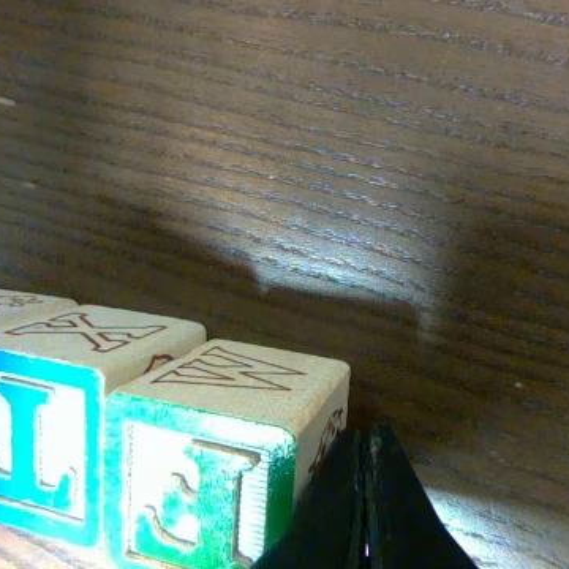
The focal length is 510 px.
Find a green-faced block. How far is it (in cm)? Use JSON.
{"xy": [223, 424], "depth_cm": 7.0}
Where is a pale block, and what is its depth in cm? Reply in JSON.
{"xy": [33, 372], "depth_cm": 7.6}
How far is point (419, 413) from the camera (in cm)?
9.3
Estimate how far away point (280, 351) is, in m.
0.097
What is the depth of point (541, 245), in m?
0.085
